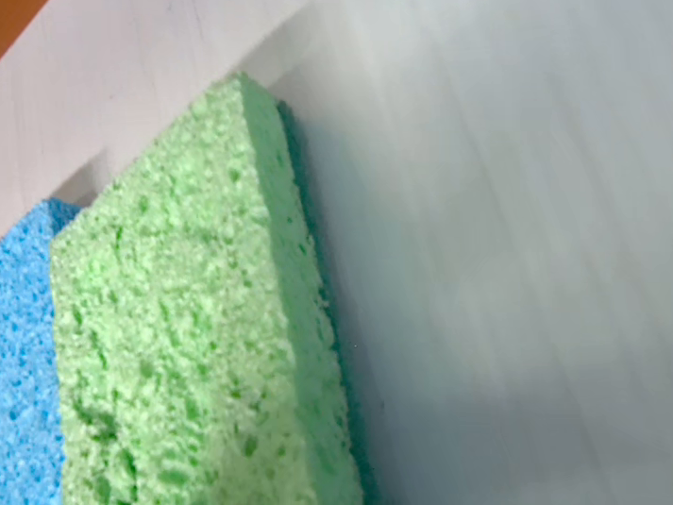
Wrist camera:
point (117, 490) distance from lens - 0.117 m
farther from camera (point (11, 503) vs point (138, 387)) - Point (11, 503)
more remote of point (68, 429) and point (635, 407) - Point (68, 429)
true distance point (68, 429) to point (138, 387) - 0.022 m
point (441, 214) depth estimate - 0.112 m
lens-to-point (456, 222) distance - 0.110 m
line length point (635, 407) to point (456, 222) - 0.038 m
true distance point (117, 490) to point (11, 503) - 0.048 m
